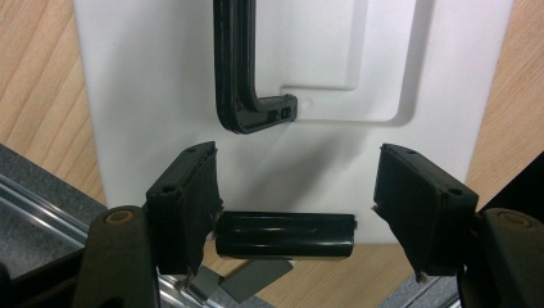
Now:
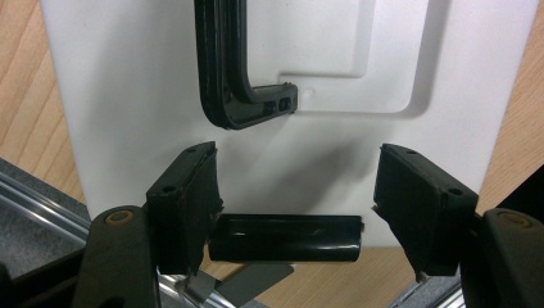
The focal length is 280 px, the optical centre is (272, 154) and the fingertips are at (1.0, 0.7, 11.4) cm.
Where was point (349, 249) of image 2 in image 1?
[343, 245]
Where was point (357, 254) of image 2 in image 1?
[350, 250]
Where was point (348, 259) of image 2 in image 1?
[342, 255]
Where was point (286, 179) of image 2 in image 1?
[287, 179]
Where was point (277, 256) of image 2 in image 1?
[278, 250]
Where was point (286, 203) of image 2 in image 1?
[286, 202]
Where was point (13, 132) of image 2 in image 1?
[40, 136]
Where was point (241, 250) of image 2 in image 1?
[245, 245]
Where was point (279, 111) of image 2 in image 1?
[281, 119]
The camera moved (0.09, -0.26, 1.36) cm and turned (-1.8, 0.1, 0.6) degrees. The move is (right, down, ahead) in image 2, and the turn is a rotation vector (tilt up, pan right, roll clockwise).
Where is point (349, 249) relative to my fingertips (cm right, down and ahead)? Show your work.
Match in image 1: (343, 245)
Lens distortion: small
Without the rotation = (343, 245) rotated by (1.8, -0.1, -0.6) degrees = (343, 235)
Disparity in y = 235 - 249 = -14 px
Pixels from centre = 235 - 154 = 81 px
Depth = (focal length × move down - pixels from centre × move ahead) / disparity = (280 × (-0.26) - 81 × 1.36) / (-14) = (-72.8 - 110.16) / (-14) = -182.96 / (-14) = 13.1 cm
Right of the camera = (x - centre x) × depth / focal length = (349 - 272) × 13.1 / 280 = 3.6 cm
Down from the camera = (y - centre y) × depth / focal length = (249 - 154) × 13.1 / 280 = 4.4 cm
From the fingertips = (right, down, depth) - fingertips = (3.6, 4.4, 13.1) - (1.0, 0.7, 11.4) = (2.6, 3.7, 1.7) cm
Between the fingers? no
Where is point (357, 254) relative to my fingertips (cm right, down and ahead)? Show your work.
Match in image 1: (350, 250)
Lens distortion: small
Without the rotation = (350, 250) rotated by (1.8, -0.1, -0.6) degrees = (350, 239)
Disparity in y = 239 - 254 = -15 px
Pixels from centre = 239 - 154 = 85 px
Depth = (focal length × move down - pixels from centre × move ahead) / disparity = (280 × (-0.26) - 85 × 1.36) / (-15) = (-72.8 - 115.6) / (-15) = -188.4 / (-15) = 12.6 cm
Right of the camera = (x - centre x) × depth / focal length = (357 - 272) × 12.6 / 280 = 3.8 cm
Down from the camera = (y - centre y) × depth / focal length = (254 - 154) × 12.6 / 280 = 4.5 cm
From the fingertips = (right, down, depth) - fingertips = (3.8, 4.5, 12.6) - (1.0, 0.7, 11.4) = (2.8, 3.8, 1.2) cm
Between the fingers? no
